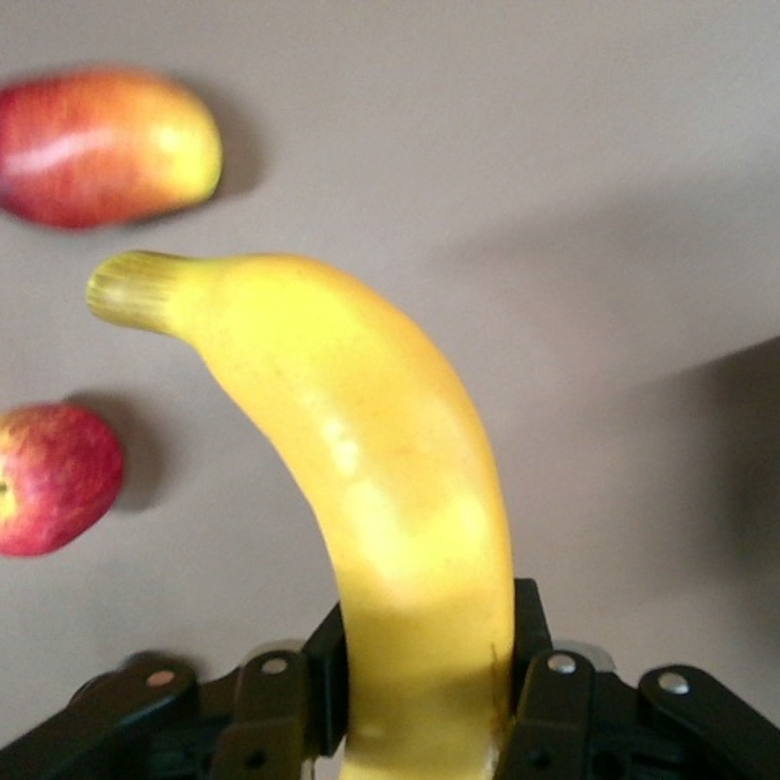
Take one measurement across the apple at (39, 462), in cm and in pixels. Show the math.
Real size ≈ 7.5 cm
Edge pixels: (39, 403), (39, 554)
Apparent size = 554 - 403 = 151 px
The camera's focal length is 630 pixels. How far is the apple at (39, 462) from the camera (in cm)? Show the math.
Distance = focal length * real size / apparent size = 630 * 7.5 / 151 = 31.3 cm
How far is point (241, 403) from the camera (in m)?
0.126
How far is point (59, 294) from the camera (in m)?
0.337
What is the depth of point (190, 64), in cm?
30.1
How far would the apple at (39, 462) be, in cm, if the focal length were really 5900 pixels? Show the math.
Distance = focal length * real size / apparent size = 5900 * 7.5 / 151 = 293.0 cm
